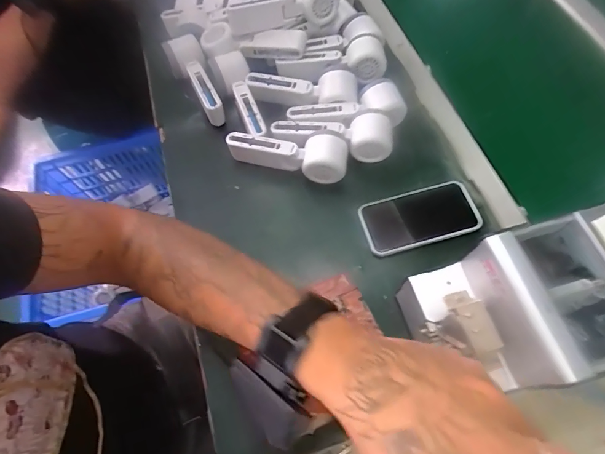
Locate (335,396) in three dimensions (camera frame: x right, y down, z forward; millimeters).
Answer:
(21, 107, 228)

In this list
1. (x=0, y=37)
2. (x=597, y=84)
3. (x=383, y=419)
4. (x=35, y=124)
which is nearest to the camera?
(x=383, y=419)

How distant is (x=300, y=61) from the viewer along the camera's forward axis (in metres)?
0.54

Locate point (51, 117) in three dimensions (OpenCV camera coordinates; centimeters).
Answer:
(-56.2, -24.4, 80.6)

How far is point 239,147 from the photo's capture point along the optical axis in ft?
1.60

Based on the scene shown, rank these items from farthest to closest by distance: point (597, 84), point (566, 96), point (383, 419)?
point (566, 96)
point (597, 84)
point (383, 419)

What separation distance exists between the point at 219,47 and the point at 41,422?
498 mm

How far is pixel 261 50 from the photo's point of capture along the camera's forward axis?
1.754 ft

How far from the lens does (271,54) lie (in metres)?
0.54

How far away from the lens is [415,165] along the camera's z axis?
1.663ft

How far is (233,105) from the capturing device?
1.826 ft

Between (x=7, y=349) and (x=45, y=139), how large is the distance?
4.288 ft

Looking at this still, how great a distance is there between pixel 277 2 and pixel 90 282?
0.44 m

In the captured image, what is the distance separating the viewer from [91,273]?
29.8 cm

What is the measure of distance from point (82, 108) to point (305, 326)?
79.4cm

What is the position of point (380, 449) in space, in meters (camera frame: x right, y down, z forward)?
(0.047, 0.133, 0.215)

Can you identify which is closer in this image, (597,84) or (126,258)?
(126,258)

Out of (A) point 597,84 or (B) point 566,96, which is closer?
(A) point 597,84

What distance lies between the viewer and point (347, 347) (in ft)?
0.79

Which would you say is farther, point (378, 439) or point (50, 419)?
point (50, 419)

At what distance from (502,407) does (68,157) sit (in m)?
1.02

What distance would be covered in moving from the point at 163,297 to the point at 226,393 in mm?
157

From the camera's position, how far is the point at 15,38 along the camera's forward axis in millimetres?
584
